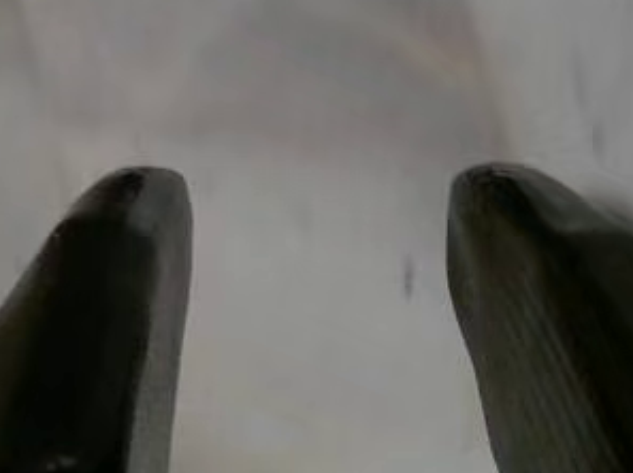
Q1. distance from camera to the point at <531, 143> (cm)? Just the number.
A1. 61.0

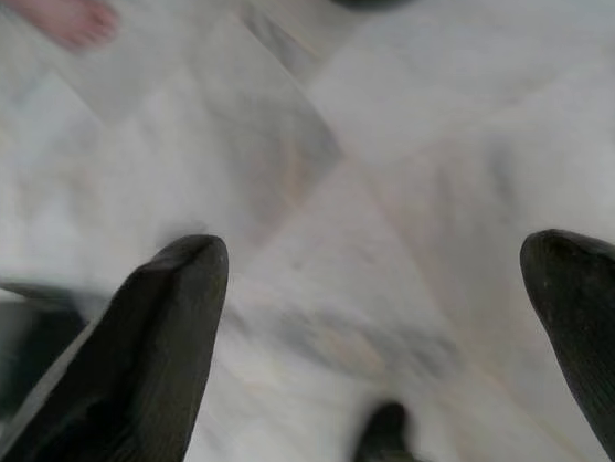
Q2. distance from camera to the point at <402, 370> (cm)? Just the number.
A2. 62.2

